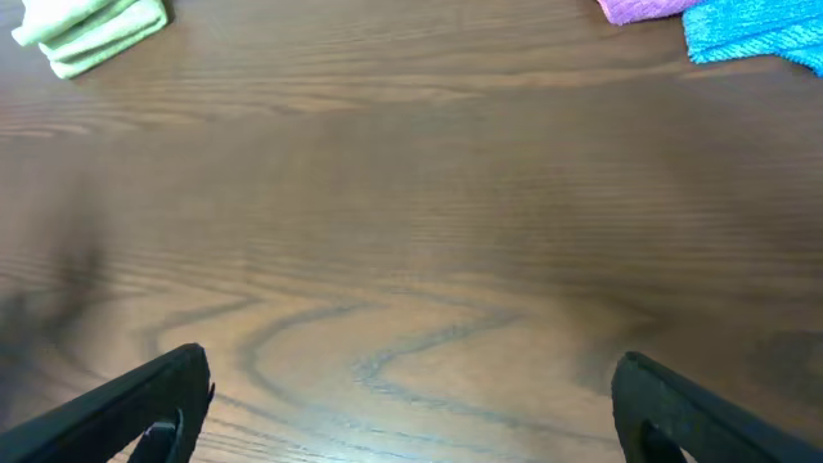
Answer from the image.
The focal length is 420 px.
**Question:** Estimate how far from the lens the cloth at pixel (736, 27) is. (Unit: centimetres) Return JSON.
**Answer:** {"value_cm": 27.9}

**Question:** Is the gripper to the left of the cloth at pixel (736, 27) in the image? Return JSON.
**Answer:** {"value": true}

